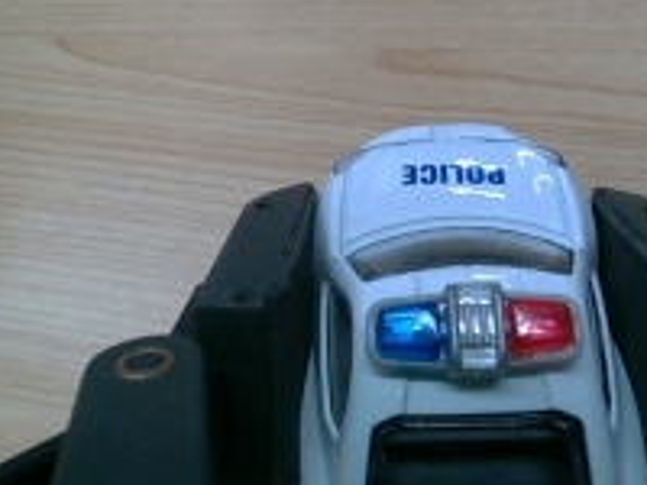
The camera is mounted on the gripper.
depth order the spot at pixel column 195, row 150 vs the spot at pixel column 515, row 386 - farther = The spot at pixel column 195, row 150.
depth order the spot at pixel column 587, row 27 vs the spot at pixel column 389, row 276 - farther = The spot at pixel column 587, row 27.
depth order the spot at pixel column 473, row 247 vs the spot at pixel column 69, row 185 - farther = The spot at pixel column 69, row 185.
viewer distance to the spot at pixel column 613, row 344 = 84 mm.
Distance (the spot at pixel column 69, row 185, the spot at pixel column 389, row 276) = 118 mm.
